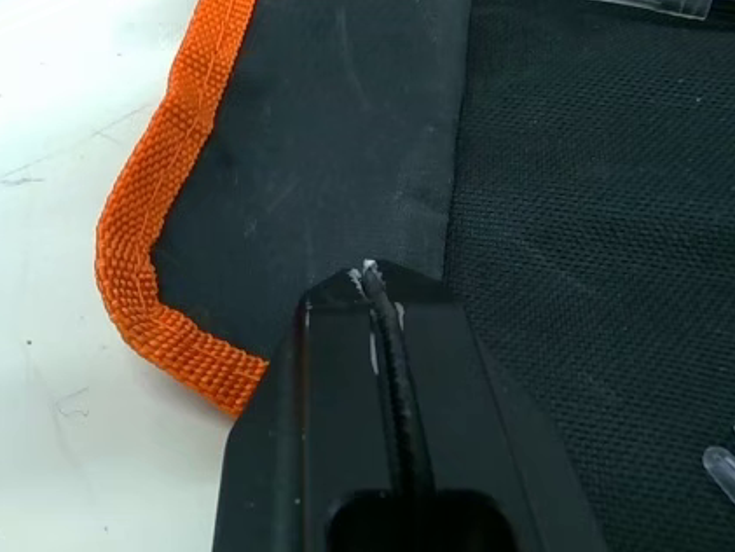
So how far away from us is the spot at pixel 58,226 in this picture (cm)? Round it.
About 11 centimeters.

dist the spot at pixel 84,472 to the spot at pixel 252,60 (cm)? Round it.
About 9 centimeters.

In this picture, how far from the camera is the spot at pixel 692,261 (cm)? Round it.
About 11 centimeters.

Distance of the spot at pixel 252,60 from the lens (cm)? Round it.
About 14 centimeters.

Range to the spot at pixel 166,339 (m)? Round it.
About 0.10 meters.

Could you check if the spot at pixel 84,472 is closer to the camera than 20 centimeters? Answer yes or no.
Yes.

